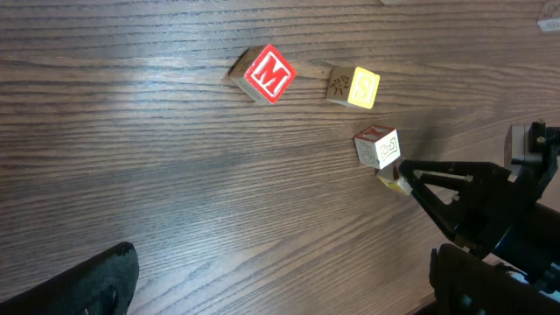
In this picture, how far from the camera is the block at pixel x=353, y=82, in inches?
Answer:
Its depth is about 9.1 inches.
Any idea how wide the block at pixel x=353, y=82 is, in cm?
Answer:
Close to 4.2 centimetres.
